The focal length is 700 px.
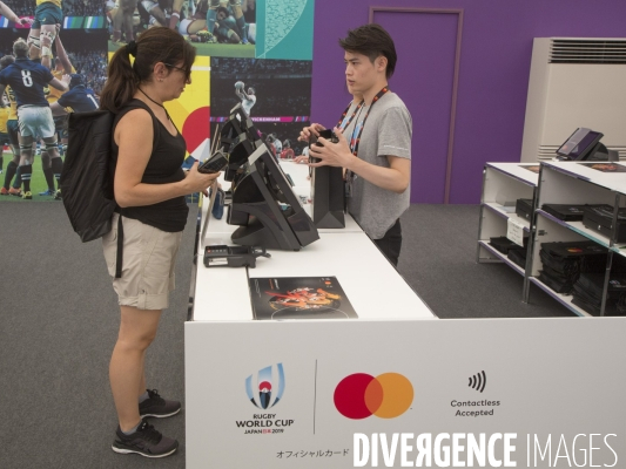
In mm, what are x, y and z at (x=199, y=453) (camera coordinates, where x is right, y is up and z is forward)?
(-312, -599, 1918)

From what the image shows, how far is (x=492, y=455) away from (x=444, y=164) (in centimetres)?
514

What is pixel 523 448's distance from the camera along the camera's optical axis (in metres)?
1.99

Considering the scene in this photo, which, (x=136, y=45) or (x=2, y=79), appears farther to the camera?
(x=2, y=79)

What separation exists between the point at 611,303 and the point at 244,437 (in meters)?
2.47

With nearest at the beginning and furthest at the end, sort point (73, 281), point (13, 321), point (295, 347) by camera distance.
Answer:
point (295, 347) < point (13, 321) < point (73, 281)

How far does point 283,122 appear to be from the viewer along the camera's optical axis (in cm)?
664

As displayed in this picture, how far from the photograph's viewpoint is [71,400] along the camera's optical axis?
298 cm

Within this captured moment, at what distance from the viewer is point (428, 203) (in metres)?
6.97

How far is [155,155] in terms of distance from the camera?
2.22 meters

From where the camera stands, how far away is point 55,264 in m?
4.82

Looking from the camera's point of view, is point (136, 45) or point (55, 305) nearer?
point (136, 45)

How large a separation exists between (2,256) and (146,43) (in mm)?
3334

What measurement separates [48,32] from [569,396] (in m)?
5.69

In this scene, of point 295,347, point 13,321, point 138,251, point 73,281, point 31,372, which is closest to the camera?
point 295,347

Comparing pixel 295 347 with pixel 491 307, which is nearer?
pixel 295 347

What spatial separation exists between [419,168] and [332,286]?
4844 millimetres

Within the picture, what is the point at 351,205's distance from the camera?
9.62 ft

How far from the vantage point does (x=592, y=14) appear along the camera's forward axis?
667cm

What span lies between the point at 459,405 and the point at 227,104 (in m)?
5.01

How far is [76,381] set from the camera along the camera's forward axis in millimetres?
3152

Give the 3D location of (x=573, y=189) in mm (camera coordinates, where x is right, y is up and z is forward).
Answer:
(1547, 268, 4179)

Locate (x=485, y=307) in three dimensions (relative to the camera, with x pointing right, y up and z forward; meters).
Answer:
(1.05, -0.45, 4.28)
